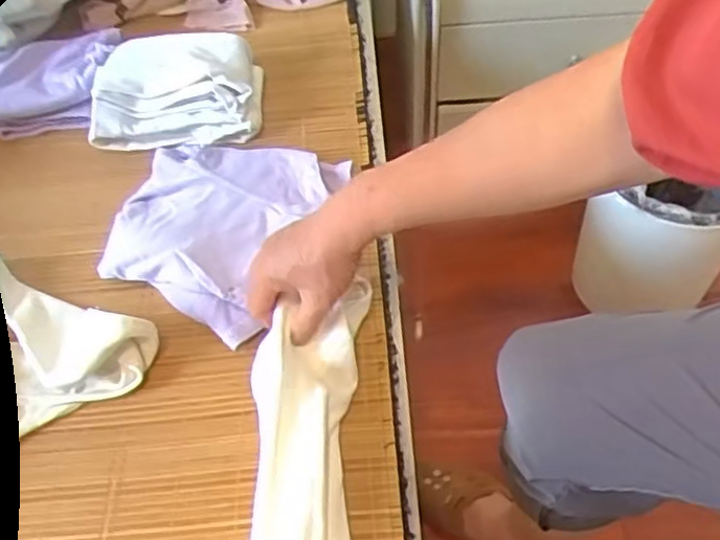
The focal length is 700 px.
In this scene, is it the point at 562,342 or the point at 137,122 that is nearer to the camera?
the point at 562,342

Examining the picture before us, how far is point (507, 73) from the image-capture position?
42.57 inches

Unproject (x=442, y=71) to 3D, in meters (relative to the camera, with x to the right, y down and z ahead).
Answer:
(0.124, -0.300, 1.061)

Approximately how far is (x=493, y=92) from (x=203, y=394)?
724 millimetres

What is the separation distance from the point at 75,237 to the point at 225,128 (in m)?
0.199

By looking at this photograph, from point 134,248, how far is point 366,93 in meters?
0.349

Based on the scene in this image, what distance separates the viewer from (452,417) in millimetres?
1012

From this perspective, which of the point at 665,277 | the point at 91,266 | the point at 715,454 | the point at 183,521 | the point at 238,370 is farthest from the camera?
the point at 665,277

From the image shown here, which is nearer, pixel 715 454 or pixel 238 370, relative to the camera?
pixel 715 454

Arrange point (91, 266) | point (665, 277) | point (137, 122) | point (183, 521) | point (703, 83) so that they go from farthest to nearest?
point (665, 277)
point (137, 122)
point (91, 266)
point (183, 521)
point (703, 83)

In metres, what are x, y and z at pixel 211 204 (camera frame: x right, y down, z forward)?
(-0.148, -0.065, 0.701)

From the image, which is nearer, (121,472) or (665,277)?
(121,472)

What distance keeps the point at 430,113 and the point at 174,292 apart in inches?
24.05

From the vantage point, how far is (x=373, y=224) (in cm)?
47.5

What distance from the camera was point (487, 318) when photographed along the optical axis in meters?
1.137

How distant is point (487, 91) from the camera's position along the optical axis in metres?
1.099

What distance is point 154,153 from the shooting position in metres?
0.794

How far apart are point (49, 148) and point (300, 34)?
1.144ft

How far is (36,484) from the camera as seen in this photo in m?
0.556

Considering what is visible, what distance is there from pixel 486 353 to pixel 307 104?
1.655 feet

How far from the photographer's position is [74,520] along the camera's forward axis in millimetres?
536

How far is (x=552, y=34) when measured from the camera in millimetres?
1039

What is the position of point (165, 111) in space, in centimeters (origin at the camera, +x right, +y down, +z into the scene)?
(-21.5, -17.6, 77.6)
